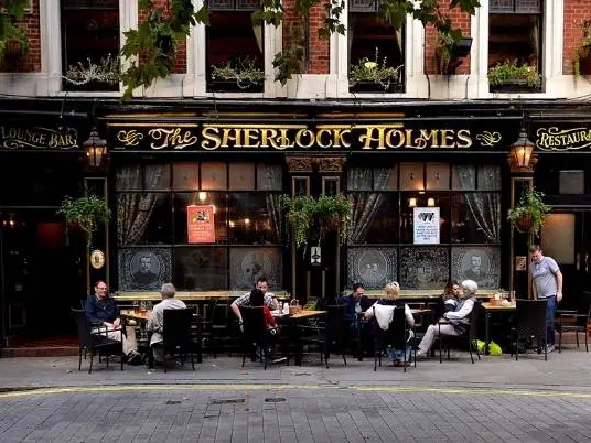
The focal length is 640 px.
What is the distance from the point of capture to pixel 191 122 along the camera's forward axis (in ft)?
38.7

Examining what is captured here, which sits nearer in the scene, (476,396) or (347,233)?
(476,396)

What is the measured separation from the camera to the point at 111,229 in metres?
11.9

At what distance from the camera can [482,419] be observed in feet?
24.0

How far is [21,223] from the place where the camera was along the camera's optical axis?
41.6 ft

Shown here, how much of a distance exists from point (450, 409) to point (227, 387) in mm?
3037

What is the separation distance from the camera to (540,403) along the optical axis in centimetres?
805

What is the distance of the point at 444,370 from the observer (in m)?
10.0

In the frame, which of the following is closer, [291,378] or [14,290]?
[291,378]

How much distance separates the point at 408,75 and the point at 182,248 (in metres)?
5.46

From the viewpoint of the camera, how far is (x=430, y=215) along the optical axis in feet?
41.3

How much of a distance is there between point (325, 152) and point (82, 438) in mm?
7035

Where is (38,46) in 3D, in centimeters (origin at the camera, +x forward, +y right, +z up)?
(1172, -474, 321)

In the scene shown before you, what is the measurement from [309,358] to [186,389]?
2.85m

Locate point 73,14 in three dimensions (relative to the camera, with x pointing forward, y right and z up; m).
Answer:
(12.15, -4.23, 3.94)

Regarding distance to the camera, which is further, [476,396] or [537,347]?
[537,347]

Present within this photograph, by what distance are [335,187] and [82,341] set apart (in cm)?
525

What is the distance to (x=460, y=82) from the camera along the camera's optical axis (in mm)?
12375

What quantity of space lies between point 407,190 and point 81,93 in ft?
21.1

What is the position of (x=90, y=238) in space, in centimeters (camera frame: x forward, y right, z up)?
(1149, -368, -31)

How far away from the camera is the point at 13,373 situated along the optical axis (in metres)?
9.98
